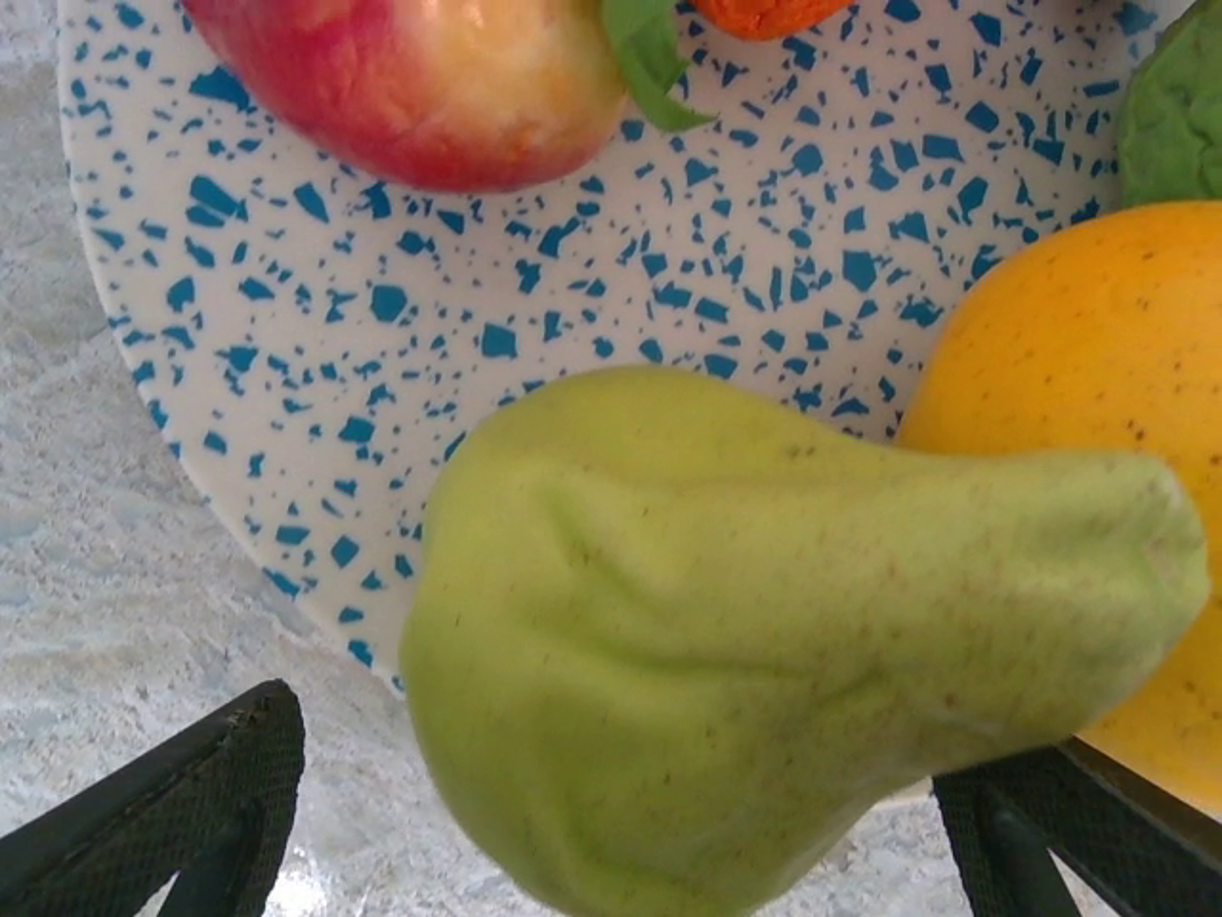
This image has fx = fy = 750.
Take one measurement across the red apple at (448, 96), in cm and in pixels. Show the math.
Physical size ≈ 5.4 cm
Edges: (254, 96), (625, 96)
Apparent size = 625 − 254 = 371 px
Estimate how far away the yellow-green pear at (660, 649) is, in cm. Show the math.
Physical size ≈ 6.3 cm
Edges: (413, 604), (1080, 727)
Apparent size = √((1080 − 413)² + (727 − 604)²) = 678 px
Distance from the camera = focal length × physical size / apparent size = 750 × 6.3 / 678 = 7.0 cm
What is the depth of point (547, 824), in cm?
7.8
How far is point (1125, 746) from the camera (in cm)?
8.4
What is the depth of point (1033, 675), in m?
0.056
